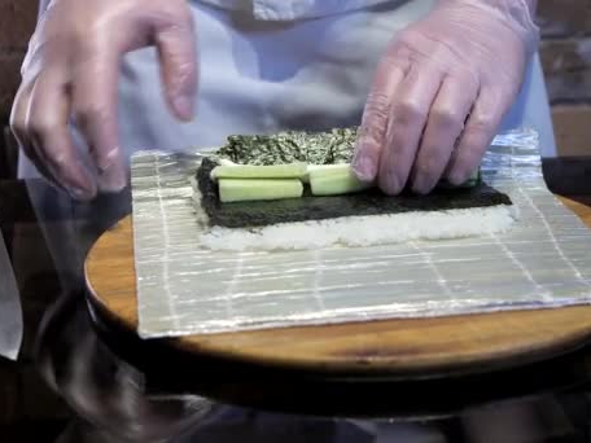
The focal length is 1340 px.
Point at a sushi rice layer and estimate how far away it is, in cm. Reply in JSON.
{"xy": [358, 228], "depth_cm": 75.6}
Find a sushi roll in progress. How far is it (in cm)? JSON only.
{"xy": [325, 198], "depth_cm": 80.7}
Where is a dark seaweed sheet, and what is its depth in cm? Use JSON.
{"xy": [333, 202], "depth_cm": 79.7}
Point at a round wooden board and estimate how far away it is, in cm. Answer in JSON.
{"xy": [381, 334], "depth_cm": 64.4}
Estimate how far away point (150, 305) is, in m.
0.667
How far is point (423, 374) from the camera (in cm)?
62.8
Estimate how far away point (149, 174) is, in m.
0.856
